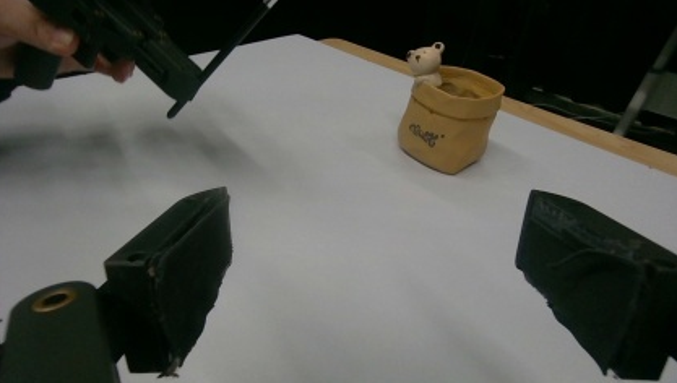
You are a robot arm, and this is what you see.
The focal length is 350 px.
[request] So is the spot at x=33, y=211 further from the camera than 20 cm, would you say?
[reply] yes
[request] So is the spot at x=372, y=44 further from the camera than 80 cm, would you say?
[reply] yes
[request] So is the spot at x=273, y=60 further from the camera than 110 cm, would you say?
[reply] no
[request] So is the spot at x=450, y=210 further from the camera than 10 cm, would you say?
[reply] yes
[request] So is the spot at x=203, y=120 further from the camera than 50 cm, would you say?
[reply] no
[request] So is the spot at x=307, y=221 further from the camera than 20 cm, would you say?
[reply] yes
